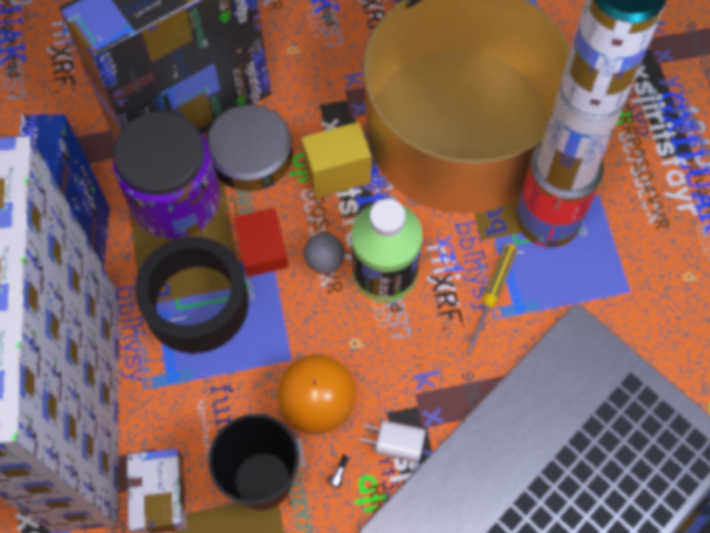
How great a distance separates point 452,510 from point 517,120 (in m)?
0.41

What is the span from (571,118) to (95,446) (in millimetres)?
470

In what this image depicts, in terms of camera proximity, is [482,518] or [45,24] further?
[45,24]

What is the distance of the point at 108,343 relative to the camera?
102.1 centimetres

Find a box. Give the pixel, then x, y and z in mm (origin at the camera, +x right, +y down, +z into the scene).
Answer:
(23, 341), at (-215, 49, 746)

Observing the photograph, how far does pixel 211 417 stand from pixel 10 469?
0.924 feet

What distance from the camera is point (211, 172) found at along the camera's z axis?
105.9 centimetres

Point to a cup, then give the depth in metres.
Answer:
(254,460), 1.024 metres

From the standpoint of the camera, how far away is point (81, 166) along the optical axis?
1.01 metres

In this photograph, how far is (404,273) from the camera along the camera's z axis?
3.375 ft

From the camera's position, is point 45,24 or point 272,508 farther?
point 45,24

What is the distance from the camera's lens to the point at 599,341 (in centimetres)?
105.5

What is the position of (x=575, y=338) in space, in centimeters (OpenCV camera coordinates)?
(20.8, 6.8, 105.6)

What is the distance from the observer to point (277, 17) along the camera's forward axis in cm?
120.9

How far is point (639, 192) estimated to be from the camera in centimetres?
112.7

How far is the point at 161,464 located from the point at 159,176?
254 millimetres

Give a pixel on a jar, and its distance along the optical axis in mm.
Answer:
[166, 174], 1017 mm

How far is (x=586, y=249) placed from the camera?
1.10 metres

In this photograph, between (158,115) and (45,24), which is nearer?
(158,115)

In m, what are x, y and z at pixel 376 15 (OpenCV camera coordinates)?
(0.023, -0.272, 1.210)
